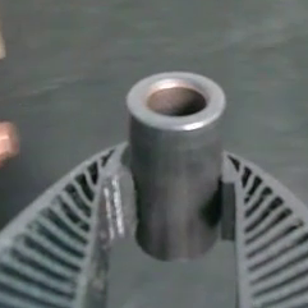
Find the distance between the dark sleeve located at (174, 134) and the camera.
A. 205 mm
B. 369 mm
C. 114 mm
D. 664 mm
C
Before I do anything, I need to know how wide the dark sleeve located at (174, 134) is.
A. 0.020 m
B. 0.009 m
A
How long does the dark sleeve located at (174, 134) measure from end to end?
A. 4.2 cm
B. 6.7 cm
A
